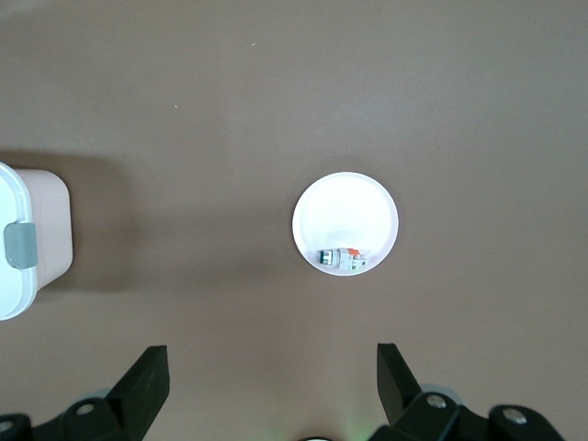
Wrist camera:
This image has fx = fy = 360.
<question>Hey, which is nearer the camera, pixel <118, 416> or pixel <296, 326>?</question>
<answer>pixel <118, 416></answer>
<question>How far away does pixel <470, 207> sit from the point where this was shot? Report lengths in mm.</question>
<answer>630 mm</answer>
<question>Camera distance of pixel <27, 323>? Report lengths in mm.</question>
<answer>687 mm</answer>
